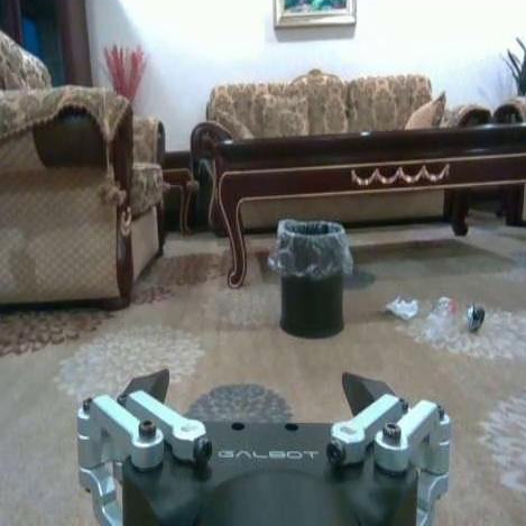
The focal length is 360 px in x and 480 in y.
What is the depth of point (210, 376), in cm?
101.4
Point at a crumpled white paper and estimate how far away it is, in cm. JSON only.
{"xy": [400, 308], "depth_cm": 128.3}
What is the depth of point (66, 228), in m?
1.44
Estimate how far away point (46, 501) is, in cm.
64.9
